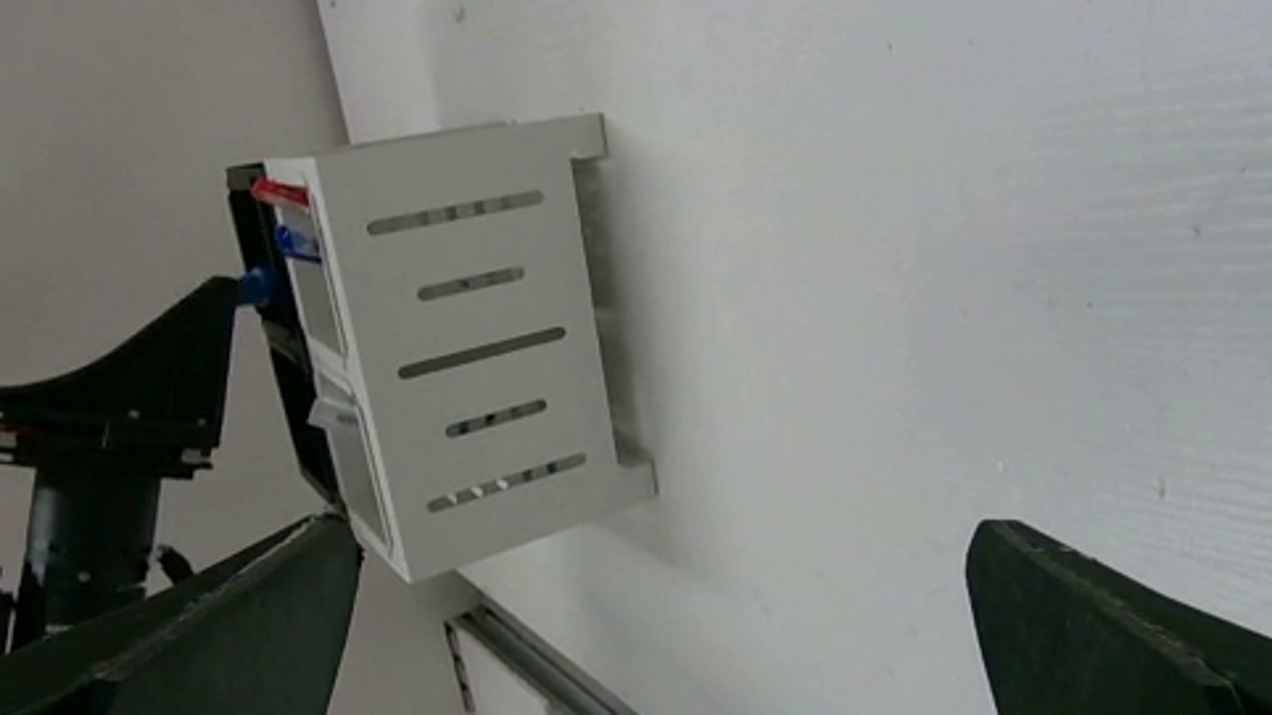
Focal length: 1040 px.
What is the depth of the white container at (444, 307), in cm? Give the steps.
Real span ≈ 18.5 cm
Edge pixels: (433, 136), (502, 549)
Span in pixels = √((502 - 433)² + (549 - 136)²) = 419 px
Depth = focal length × real span / span in pixels = 1040 × 18.5 / 419 = 45.9 cm
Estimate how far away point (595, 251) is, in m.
0.508
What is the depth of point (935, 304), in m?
0.321
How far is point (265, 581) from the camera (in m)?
0.119
